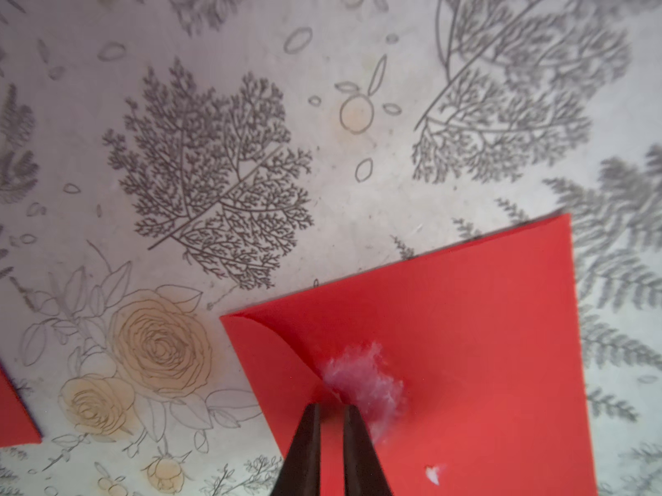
Depth of the point at (414, 263) from the viewer?
a: 42 millimeters
b: 21 millimeters
c: 10 millimeters
d: 83 millimeters
Answer: d
Could you estimate how far the point at (246, 241) is from the camera?
a: 121 millimeters
b: 44 millimeters
c: 61 millimeters
d: 86 millimeters
Answer: d
Which of the point at (156, 385) and the point at (395, 35) is at the greater distance from the camera?
a: the point at (395, 35)
b: the point at (156, 385)
Answer: b
Please tell me the depth of the point at (637, 175) as seen from the camera.
a: 156 millimeters
b: 73 millimeters
Answer: b
How far off is the red envelope at (446, 344) from the point at (637, 175)?
a: 18 millimeters
b: 68 millimeters
c: 35 millimeters
Answer: b
